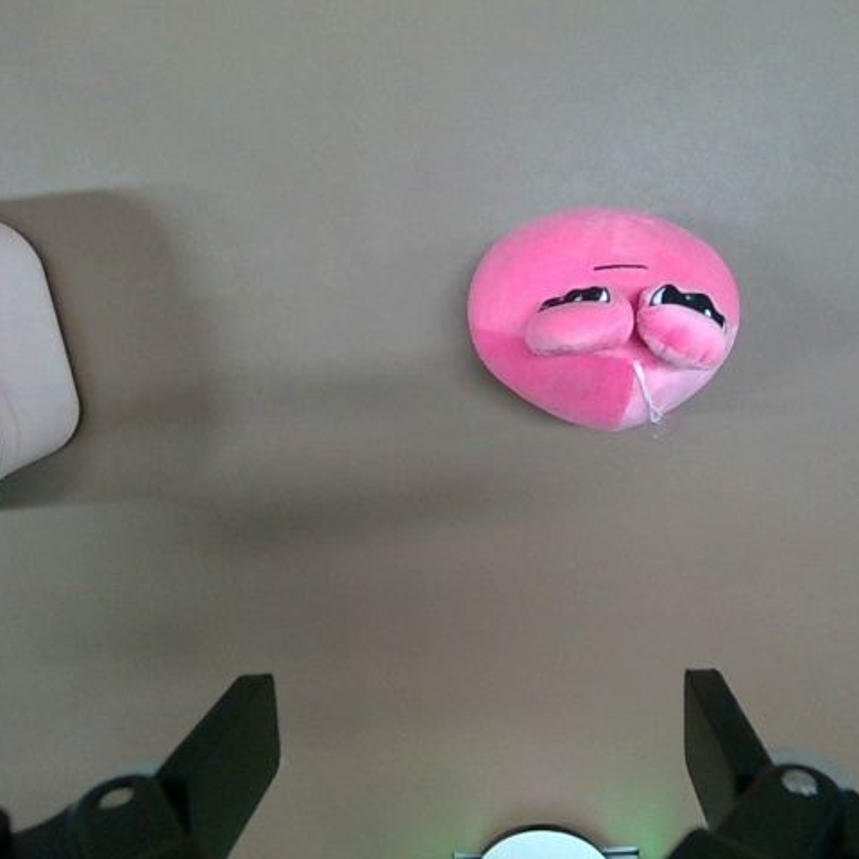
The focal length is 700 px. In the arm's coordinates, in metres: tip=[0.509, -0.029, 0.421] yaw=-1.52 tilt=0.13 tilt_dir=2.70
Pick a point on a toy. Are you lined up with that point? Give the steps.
Toy: at (603, 314)
Spot straight below the gripper: (535, 408)
Offset right in the image ≈ 0.042 m
Offset up in the image ≈ 0.072 m
Image right, in the arm's axes = (cos(yaw), sin(yaw)) = (cos(-1.52), sin(-1.52)) = (0.051, -0.999)
Image up, in the arm's axes = (-sin(yaw), cos(yaw)) = (0.999, 0.051)
Move = offset right × image right + offset up × image up = 0.042 × (0.051, -0.999) + 0.072 × (0.999, 0.051) = (0.074, -0.038) m
Goal = tip + move = (0.509, -0.029) + (0.074, -0.038) = (0.583, -0.067) m
Length of the move = √(0.074² + (-0.038)²) = 0.083 m
Lined up (within 0.02 m)? 0.083 ≥ 0.02, so no
